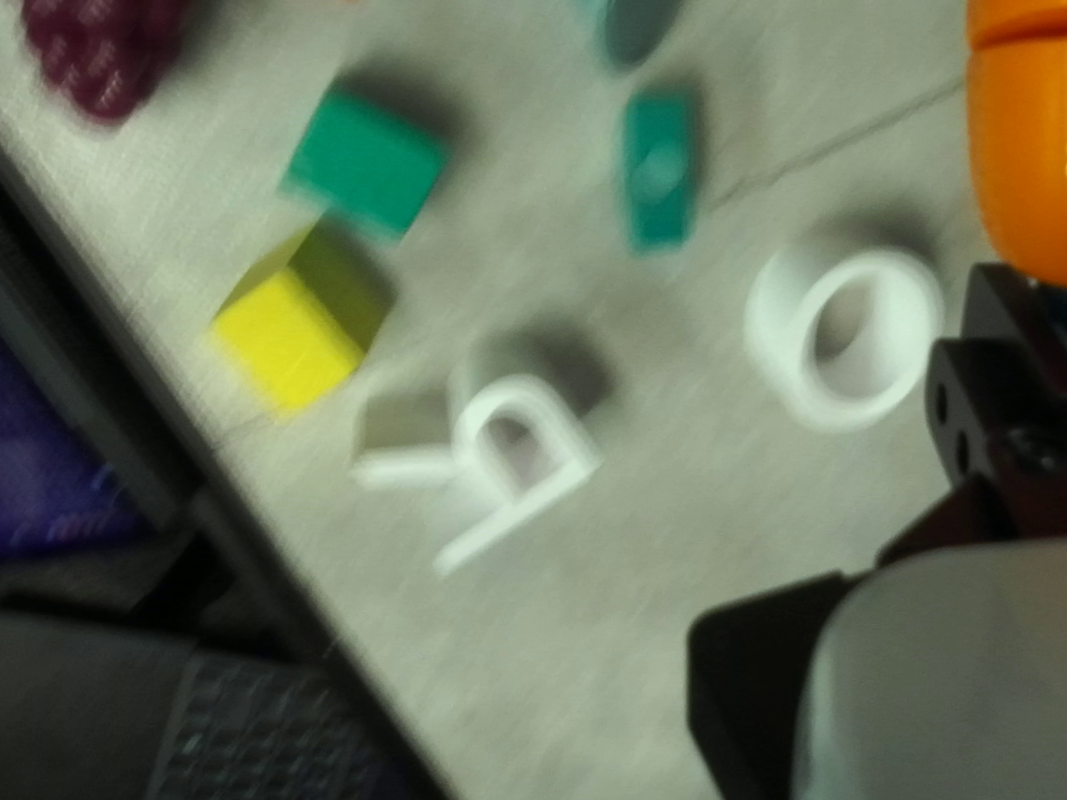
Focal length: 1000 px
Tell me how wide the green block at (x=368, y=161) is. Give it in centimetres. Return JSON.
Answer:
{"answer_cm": 4.1}
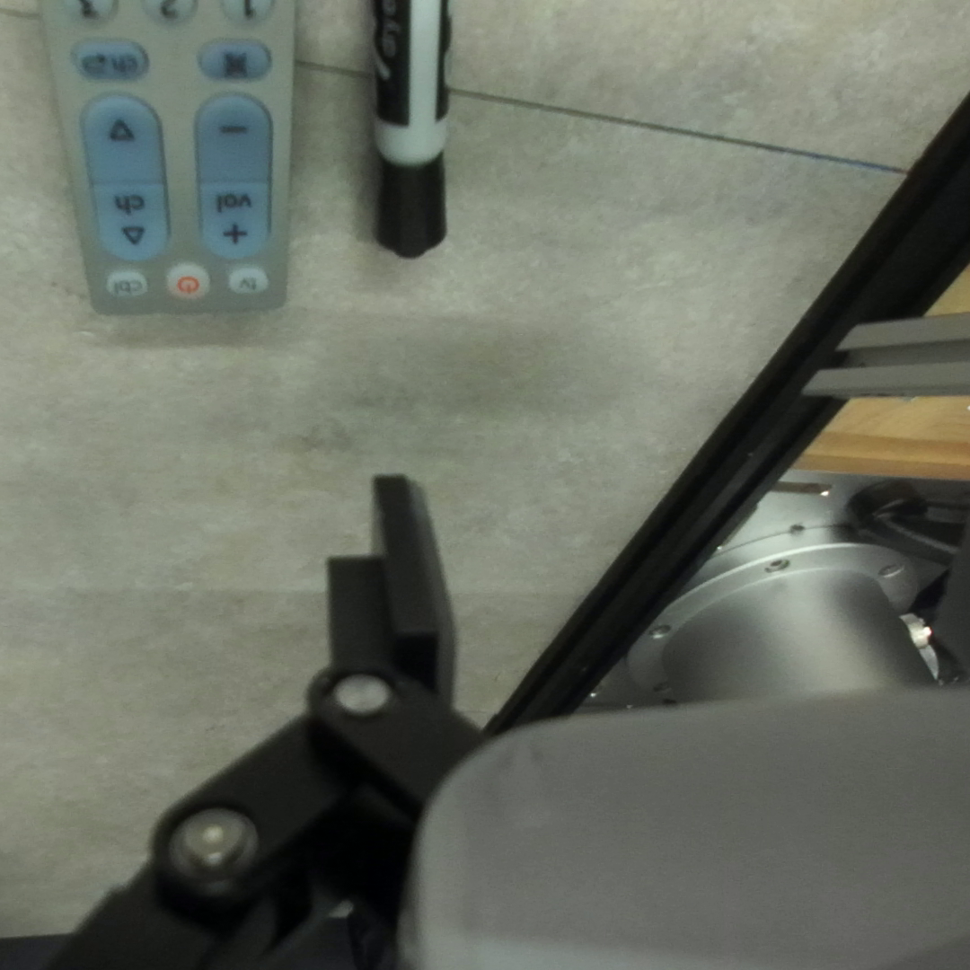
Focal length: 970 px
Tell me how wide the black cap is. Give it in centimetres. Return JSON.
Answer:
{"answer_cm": 1.6}
